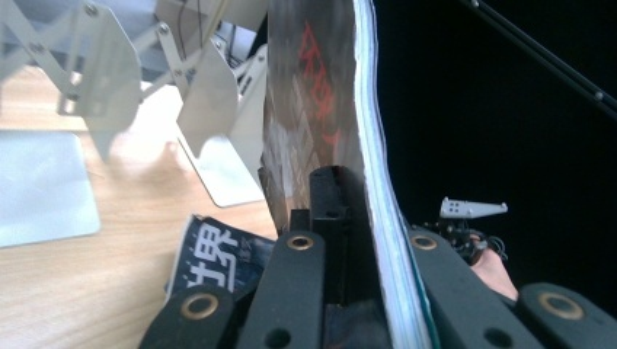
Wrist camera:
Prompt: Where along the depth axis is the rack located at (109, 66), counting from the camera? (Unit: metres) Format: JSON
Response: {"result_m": 0.303}

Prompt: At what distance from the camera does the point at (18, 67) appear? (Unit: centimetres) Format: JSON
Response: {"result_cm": 28.1}

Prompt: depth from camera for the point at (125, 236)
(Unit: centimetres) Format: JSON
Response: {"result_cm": 31.5}

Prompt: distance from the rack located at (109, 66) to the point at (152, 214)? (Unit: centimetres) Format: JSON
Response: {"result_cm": 15.8}

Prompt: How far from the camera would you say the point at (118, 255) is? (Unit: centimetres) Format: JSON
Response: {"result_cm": 29.9}

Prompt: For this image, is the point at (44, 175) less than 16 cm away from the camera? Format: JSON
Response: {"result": false}

